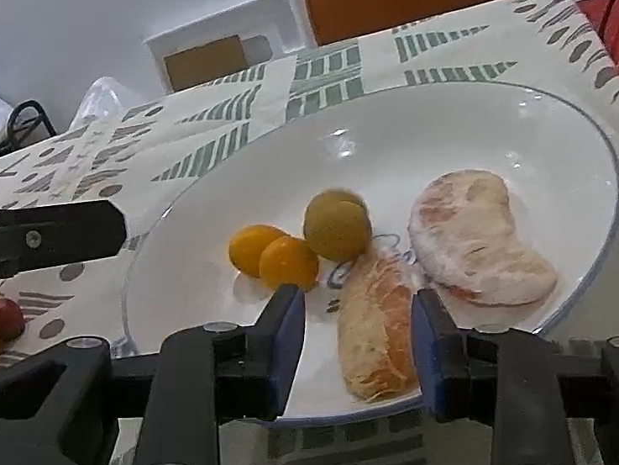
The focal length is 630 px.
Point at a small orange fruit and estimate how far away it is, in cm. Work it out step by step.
Position in the image: (287, 261)
Edge pixels: (260, 260), (318, 265)
Apparent size = sqrt((318 - 260)**2 + (265 - 260)**2) = 58 px
Actual size ~ 2.5 cm
Distance = focal length * actual size / apparent size = 630 * 2.5 / 58 = 27.2 cm
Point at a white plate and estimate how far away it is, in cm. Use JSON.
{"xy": [380, 146], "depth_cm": 32.6}
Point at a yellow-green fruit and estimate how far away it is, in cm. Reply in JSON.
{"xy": [334, 223], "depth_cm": 26.4}
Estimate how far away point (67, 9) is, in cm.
179.3
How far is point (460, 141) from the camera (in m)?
0.306
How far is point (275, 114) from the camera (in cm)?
44.5
